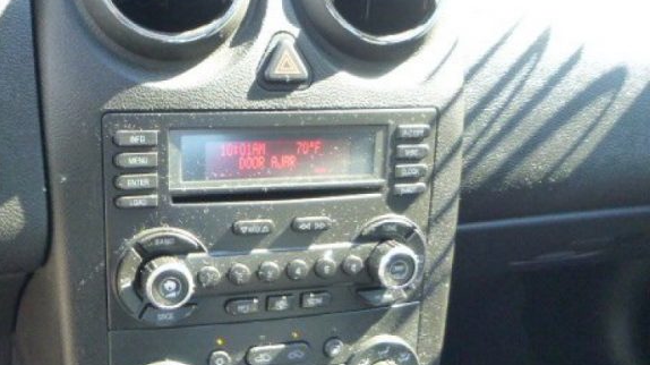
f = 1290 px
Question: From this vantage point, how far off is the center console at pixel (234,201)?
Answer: around 77.6 centimetres

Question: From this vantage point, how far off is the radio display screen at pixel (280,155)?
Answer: around 78.0 centimetres

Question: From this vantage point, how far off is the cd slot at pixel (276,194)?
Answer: around 78.5 centimetres

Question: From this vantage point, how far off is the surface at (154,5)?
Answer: around 75.2 centimetres

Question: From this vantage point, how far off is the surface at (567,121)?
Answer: around 90.0 centimetres

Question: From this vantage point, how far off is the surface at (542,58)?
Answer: around 88.3 centimetres

